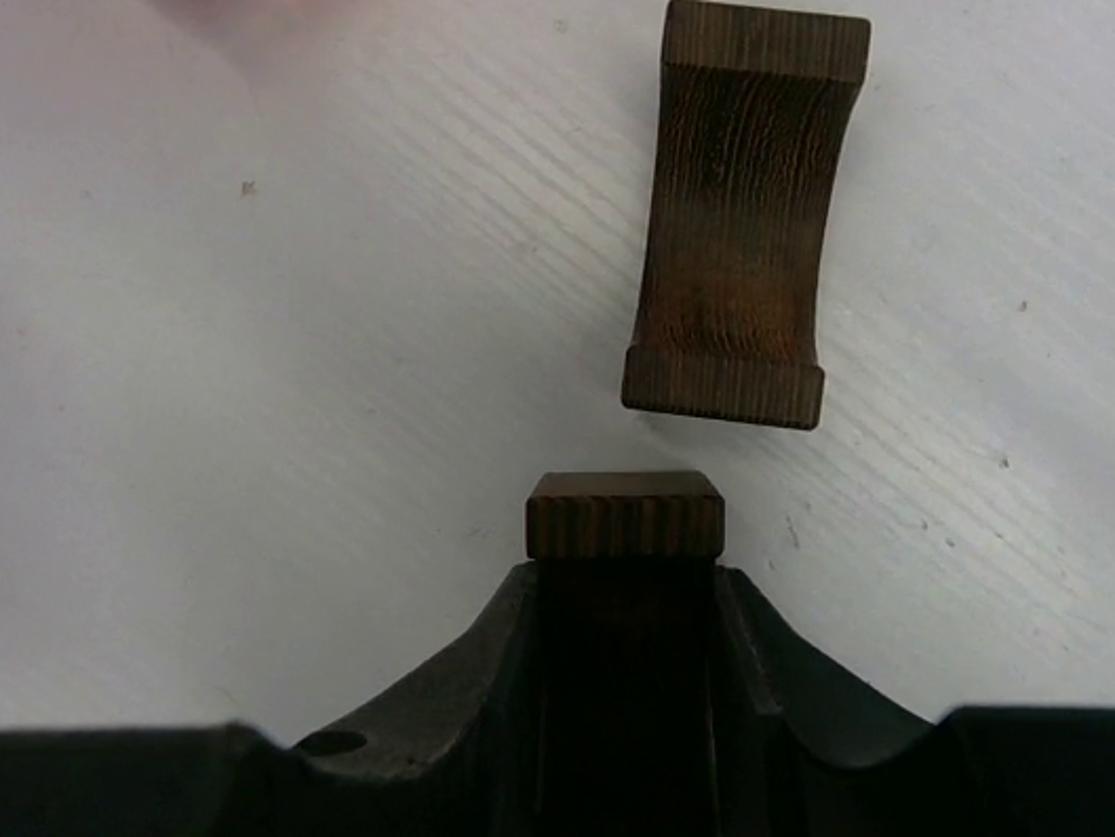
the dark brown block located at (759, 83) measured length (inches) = 2.4
